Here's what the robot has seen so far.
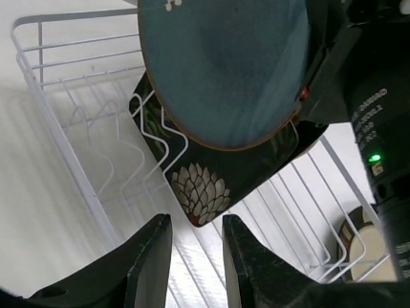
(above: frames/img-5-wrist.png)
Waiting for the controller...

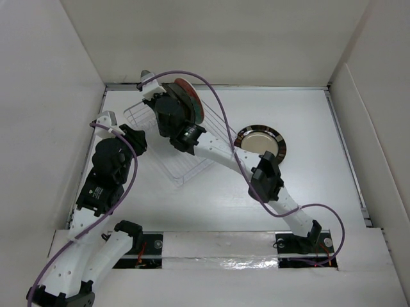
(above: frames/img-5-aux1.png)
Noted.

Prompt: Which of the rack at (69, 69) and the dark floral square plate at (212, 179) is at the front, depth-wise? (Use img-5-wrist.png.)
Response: the dark floral square plate

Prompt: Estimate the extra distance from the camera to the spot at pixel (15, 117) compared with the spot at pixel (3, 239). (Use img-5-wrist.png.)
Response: roughly 68 mm

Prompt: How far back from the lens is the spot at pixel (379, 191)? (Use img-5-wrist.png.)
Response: roughly 139 mm

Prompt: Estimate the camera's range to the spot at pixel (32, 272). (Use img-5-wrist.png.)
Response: roughly 366 mm

